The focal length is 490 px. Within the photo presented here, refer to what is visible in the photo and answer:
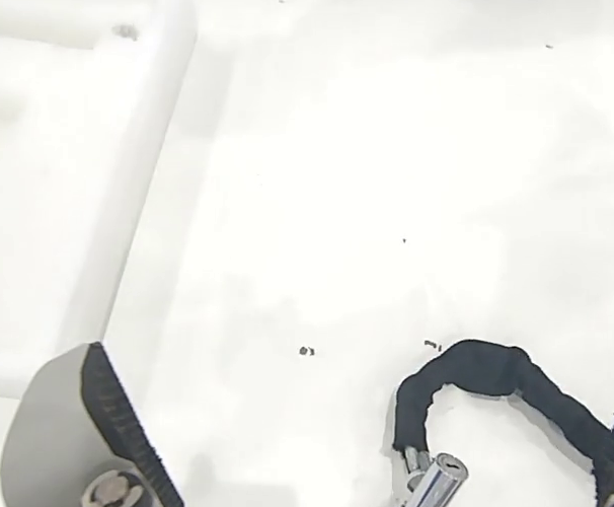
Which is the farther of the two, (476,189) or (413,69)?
(413,69)

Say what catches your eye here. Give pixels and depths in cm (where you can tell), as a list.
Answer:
- silver lock cylinder [434,493]: 20.8 cm
- black chain [515,381]

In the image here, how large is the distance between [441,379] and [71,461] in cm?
22.9

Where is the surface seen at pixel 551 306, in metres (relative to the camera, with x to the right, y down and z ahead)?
(0.169, 0.034, 0.318)

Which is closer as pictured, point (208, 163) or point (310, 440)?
point (310, 440)

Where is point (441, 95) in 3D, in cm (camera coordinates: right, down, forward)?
(10.8, -12.6, 41.0)

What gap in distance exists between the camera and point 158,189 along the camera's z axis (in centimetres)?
35.9

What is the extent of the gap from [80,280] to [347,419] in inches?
6.53

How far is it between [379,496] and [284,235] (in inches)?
7.07

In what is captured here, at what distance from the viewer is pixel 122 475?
8.5 cm

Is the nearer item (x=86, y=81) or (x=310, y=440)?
(x=310, y=440)

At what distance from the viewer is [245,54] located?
422mm

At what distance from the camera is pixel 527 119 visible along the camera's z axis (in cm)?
40.2

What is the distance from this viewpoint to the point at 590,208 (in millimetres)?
360

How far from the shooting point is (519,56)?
43.7cm

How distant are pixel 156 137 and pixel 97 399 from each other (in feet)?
0.975

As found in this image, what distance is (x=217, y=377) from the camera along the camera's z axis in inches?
11.49

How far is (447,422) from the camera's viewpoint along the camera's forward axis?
277 mm
